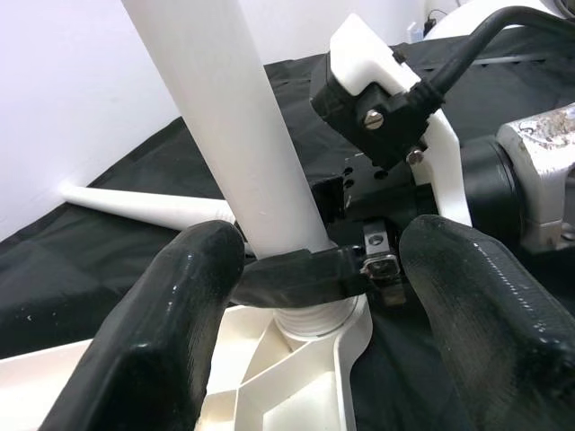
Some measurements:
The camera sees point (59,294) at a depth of 316 millimetres.
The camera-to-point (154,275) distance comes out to 67 millimetres.
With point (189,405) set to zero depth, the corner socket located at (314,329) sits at 118 millimetres.
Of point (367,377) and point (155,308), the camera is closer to point (155,308).
